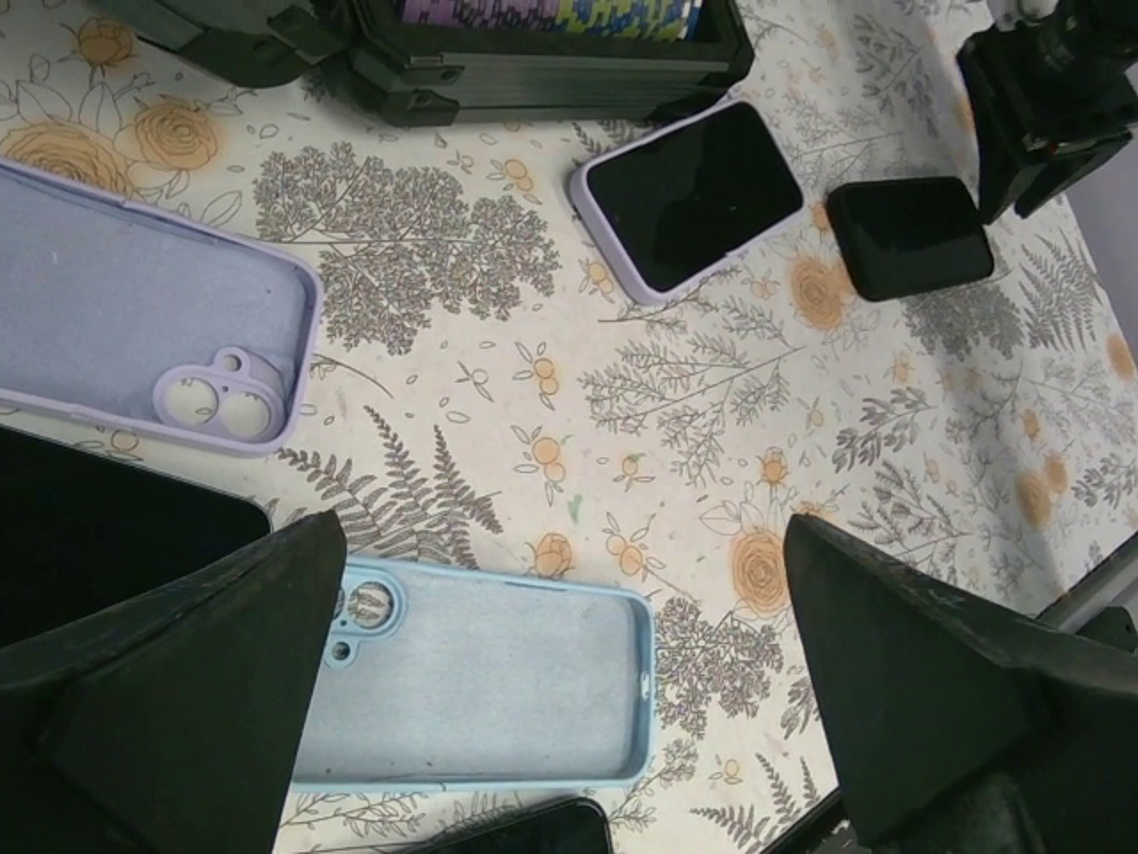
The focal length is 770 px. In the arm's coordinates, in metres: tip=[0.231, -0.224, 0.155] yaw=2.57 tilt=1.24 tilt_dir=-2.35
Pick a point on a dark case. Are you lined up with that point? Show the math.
Dark case: at (424, 75)
Spot straight below the gripper: (349, 595)
Error right in the picture ≈ -0.003 m
Error up in the picture ≈ 0.186 m
Picture right, in the arm's axes = (cos(yaw), sin(yaw)) = (cos(2.57), sin(2.57)) = (-0.841, 0.541)
Picture up, in the arm's axes = (-sin(yaw), cos(yaw)) = (-0.541, -0.841)
Move = error right · picture right + error up · picture up = -0.003 · (-0.841, 0.541) + 0.186 · (-0.541, -0.841) = (-0.098, -0.158) m
Target = tip + move = (0.231, -0.224) + (-0.098, -0.158) = (0.133, -0.382) m
Distance to move = √((-0.098)² + (-0.158)²) = 0.186 m
Lined up (within 0.02 m)? 0.186 ≥ 0.02, so no
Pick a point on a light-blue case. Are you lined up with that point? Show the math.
Light-blue case: at (482, 692)
Spot straight below the gripper: (349, 595)
Error right in the picture ≈ 0.052 m
Error up in the picture ≈ -0.033 m
Picture right, in the arm's axes = (cos(yaw), sin(yaw)) = (cos(2.57), sin(2.57)) = (-0.841, 0.541)
Picture up, in the arm's axes = (-sin(yaw), cos(yaw)) = (-0.541, -0.841)
Move = error right · picture right + error up · picture up = 0.052 · (-0.841, 0.541) + (-0.033) · (-0.541, -0.841) = (-0.026, 0.056) m
Target = tip + move = (0.231, -0.224) + (-0.026, 0.056) = (0.205, -0.168) m
Distance to move = √((-0.026)² + 0.056²) = 0.062 m
Lined up (within 0.02 m)? 0.062 ≥ 0.02, so no
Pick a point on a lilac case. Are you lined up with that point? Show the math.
Lilac case: at (11, 289)
Spot straight below the gripper: (349, 595)
Error right in the picture ≈ -0.115 m
Error up in the picture ≈ 0.086 m
Picture right, in the arm's axes = (cos(yaw), sin(yaw)) = (cos(2.57), sin(2.57)) = (-0.841, 0.541)
Picture up, in the arm's axes = (-sin(yaw), cos(yaw)) = (-0.541, -0.841)
Move = error right · picture right + error up · picture up = -0.115 · (-0.841, 0.541) + 0.086 · (-0.541, -0.841) = (0.050, -0.135) m
Target = tip + move = (0.231, -0.224) + (0.050, -0.135) = (0.281, -0.359) m
Distance to move = √(0.050² + (-0.135)²) = 0.144 m
Lined up (within 0.02 m)? 0.144 ≥ 0.02, so no
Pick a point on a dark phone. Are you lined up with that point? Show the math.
Dark phone: at (905, 223)
Spot straight below the gripper: (349, 595)
Error right in the picture ≈ 0.331 m
Error up in the picture ≈ 0.251 m
Picture right, in the arm's axes = (cos(yaw), sin(yaw)) = (cos(2.57), sin(2.57)) = (-0.841, 0.541)
Picture up, in the arm's axes = (-sin(yaw), cos(yaw)) = (-0.541, -0.841)
Move = error right · picture right + error up · picture up = 0.331 · (-0.841, 0.541) + 0.251 · (-0.541, -0.841) = (-0.414, -0.032) m
Target = tip + move = (0.231, -0.224) + (-0.414, -0.032) = (-0.183, -0.256) m
Distance to move = √((-0.414)² + (-0.032)²) = 0.415 m
Lined up (within 0.02 m)? 0.415 ≥ 0.02, so no
